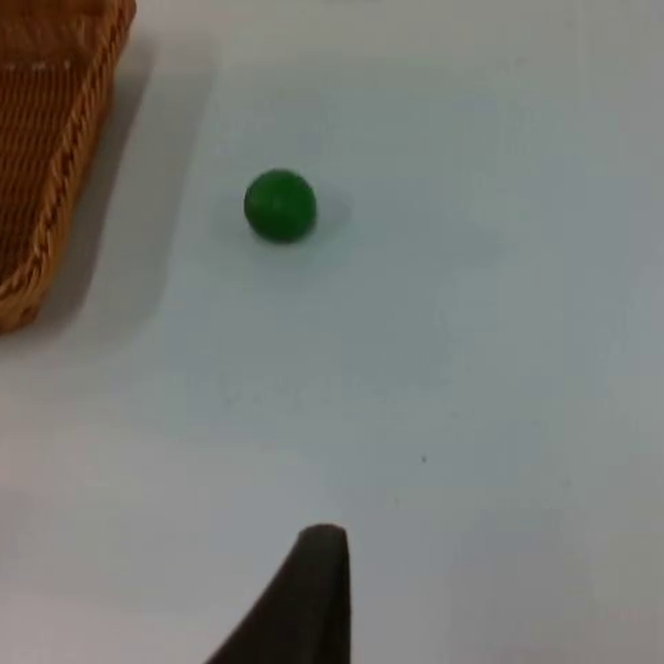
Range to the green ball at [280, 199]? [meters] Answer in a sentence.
The distance between the lens and the green ball at [280, 199] is 0.506 m.
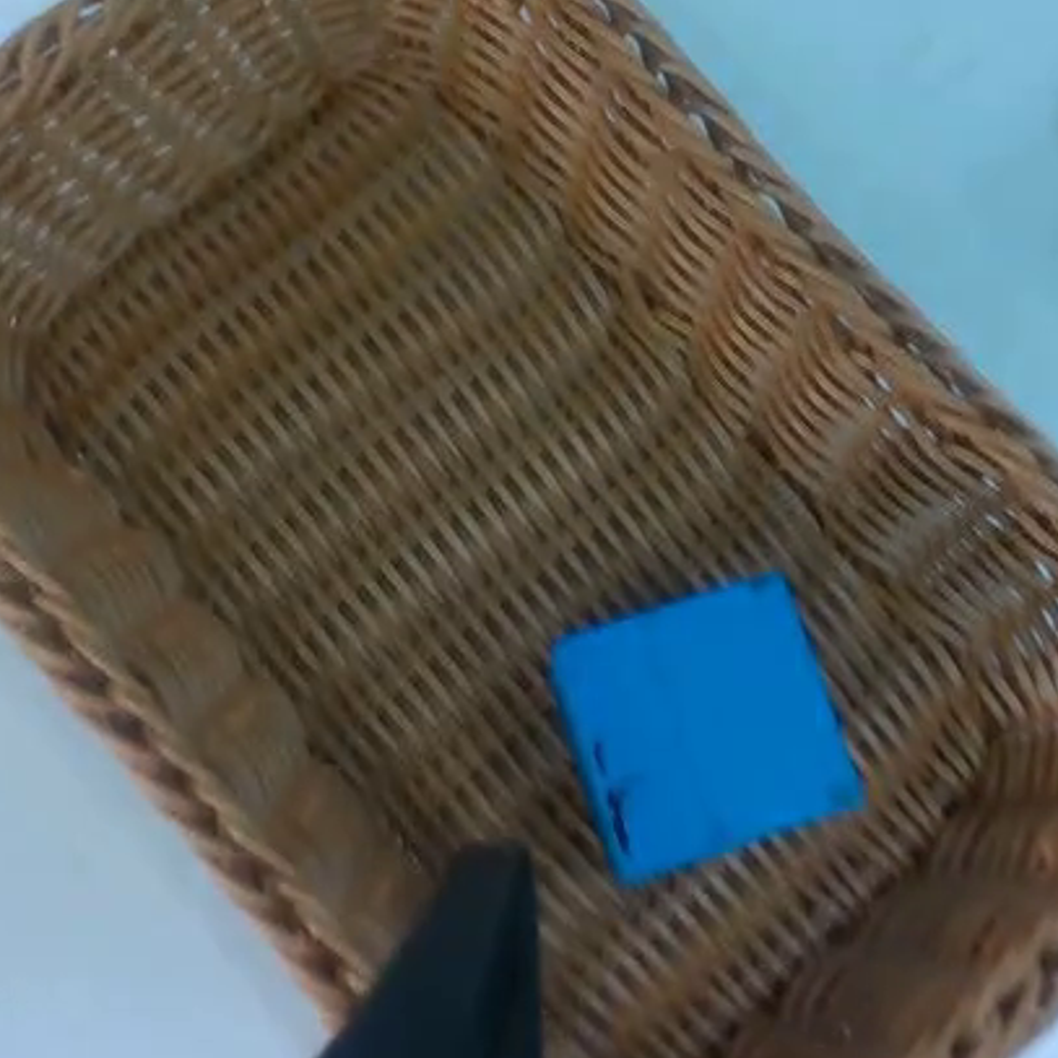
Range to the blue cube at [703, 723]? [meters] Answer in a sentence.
The distance between the lens and the blue cube at [703, 723] is 0.312 m.
